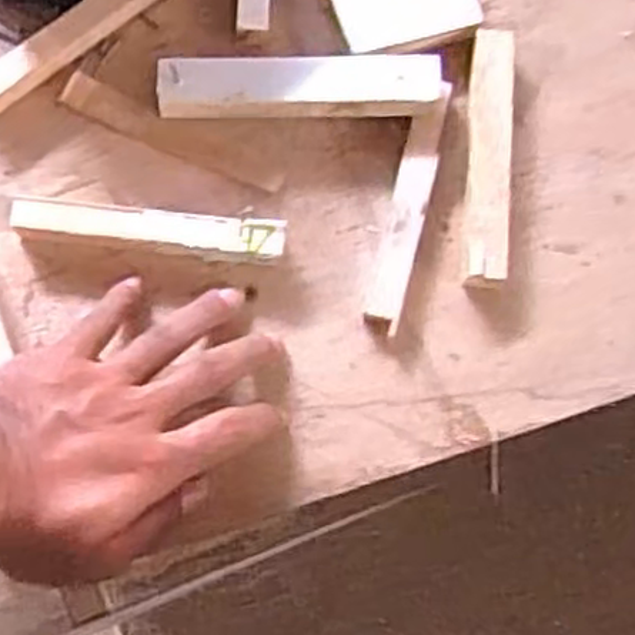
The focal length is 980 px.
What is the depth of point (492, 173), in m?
0.521
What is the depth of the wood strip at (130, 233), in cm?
52.0
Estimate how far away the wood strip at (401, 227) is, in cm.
52.8
